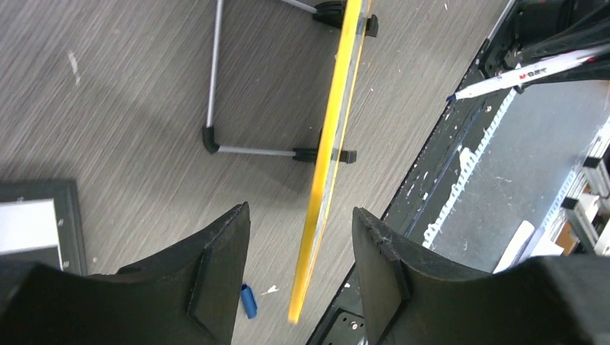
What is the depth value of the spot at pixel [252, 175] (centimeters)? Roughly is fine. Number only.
33

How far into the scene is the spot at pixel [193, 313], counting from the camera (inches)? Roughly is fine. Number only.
3

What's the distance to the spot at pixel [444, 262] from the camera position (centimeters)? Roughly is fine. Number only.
8

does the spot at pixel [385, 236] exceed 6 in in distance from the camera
No

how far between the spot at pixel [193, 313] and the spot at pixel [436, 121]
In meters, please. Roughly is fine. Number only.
0.45

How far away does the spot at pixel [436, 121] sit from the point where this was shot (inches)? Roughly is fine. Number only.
18

